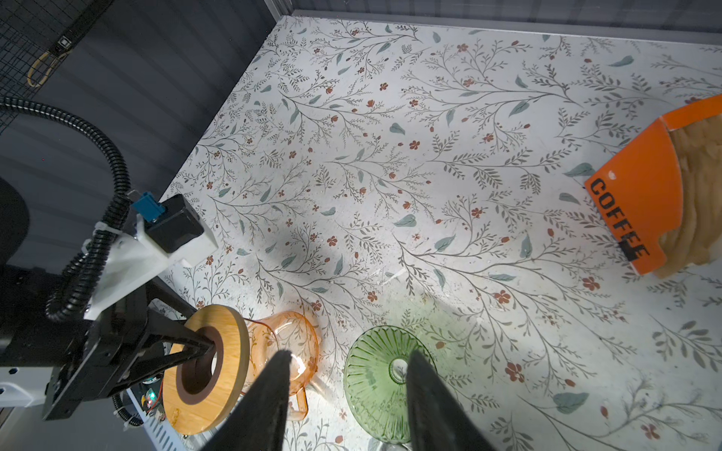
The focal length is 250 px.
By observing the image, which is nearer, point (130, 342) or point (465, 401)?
point (130, 342)

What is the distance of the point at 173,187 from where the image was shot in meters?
0.600

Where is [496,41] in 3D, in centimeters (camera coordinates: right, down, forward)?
(25.0, -28.1, 42.6)

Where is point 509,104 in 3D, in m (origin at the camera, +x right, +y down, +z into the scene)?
(0.245, -0.164, 0.384)

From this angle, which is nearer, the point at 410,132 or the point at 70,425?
the point at 410,132

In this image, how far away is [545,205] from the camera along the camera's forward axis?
325 mm

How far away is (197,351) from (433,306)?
0.271 m

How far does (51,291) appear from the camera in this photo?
0.558 ft

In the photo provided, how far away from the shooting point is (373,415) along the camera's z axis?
261mm

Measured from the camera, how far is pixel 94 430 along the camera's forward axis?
45.0 cm

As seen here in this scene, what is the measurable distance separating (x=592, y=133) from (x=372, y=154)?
30.1 centimetres

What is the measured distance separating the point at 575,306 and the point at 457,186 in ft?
0.619

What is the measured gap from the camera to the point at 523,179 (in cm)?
34.4

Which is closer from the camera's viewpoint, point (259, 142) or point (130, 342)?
point (130, 342)

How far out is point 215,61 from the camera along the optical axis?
631mm

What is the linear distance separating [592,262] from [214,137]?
718mm

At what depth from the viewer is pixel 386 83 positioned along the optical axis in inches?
18.91
